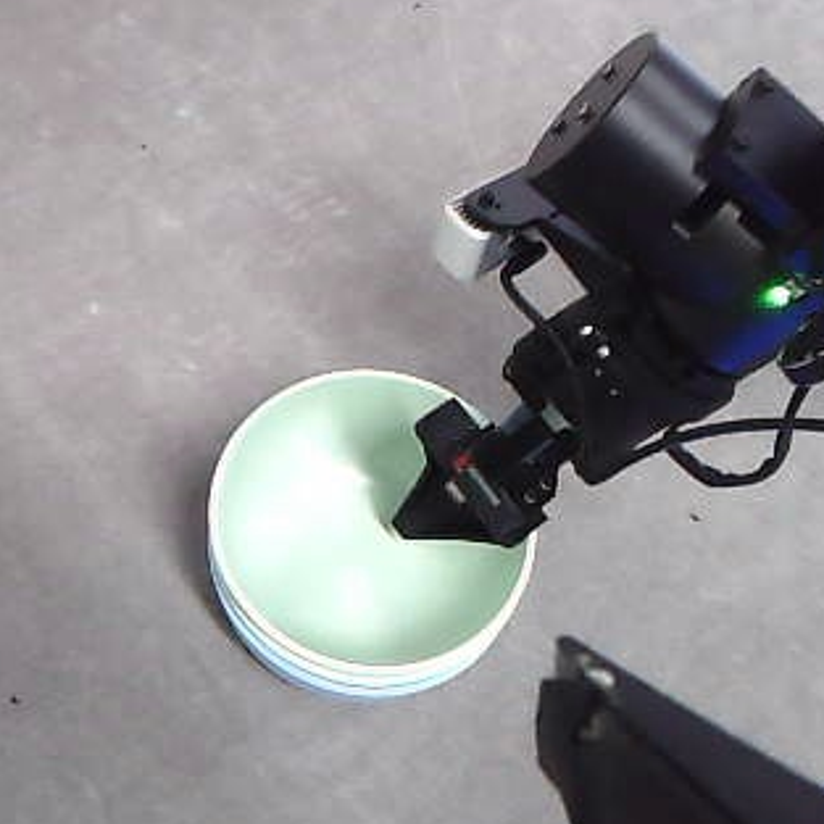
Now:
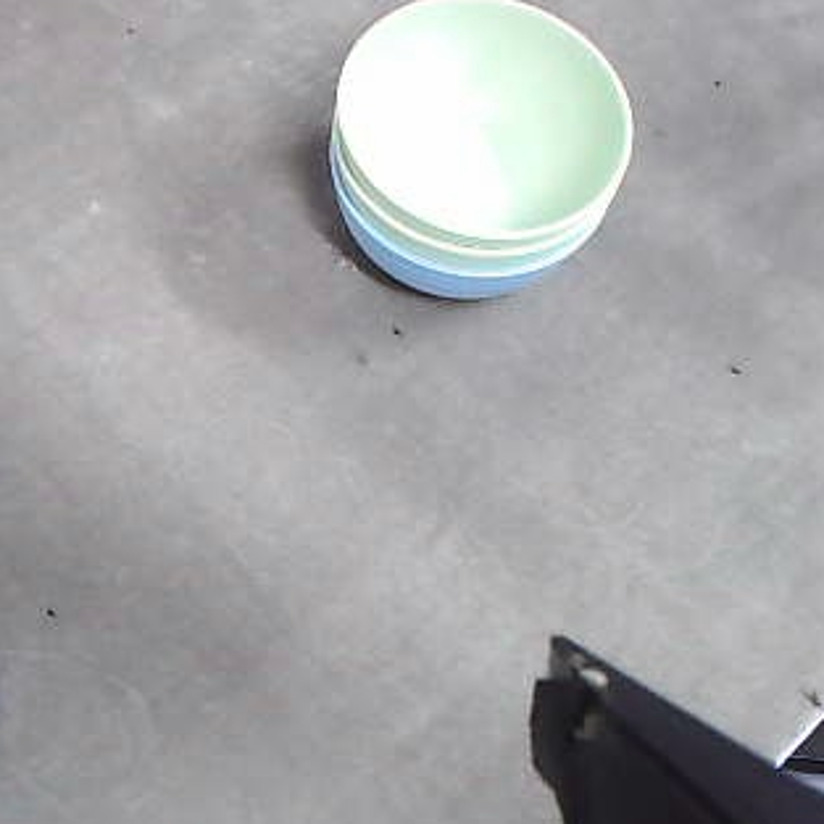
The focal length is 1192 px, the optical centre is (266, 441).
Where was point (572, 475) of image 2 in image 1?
[534, 605]
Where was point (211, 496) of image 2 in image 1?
[183, 596]
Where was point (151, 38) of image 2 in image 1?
[162, 154]
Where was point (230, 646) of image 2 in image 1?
[188, 747]
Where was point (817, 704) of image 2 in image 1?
out of view
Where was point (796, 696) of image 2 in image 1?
out of view
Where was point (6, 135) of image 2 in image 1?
[15, 233]
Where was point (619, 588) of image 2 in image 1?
hidden
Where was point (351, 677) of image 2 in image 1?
[305, 788]
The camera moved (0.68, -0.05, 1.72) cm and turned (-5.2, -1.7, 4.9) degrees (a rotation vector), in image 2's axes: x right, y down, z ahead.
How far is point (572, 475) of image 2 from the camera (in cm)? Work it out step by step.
Same point in image 1: (534, 605)
Lens distortion: small
Corrected for the turn = (534, 605) rotated by (5.2, 1.7, -4.9) degrees = (578, 472)
Parallax in x = 578 - 572 = 6 px, too small to triangulate
Depth by eye ≈ 57.0 cm
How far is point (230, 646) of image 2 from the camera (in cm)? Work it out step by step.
Same point in image 1: (188, 747)
Lens distortion: small
Corrected for the turn = (188, 747) rotated by (5.2, 1.7, -4.9) degrees = (246, 638)
Parallax in x = 246 - 230 = 16 px
Pixels from centre = 246 - 266 = -20 px
Depth = (focal length × move right - pixels from centre × move ahead) / parallax = (1192 × 0.68 - (-20) × 1.72) / 16 = (810.56 - (-34.4)) / 16 = 844.96 / 16 = 52.8 cm
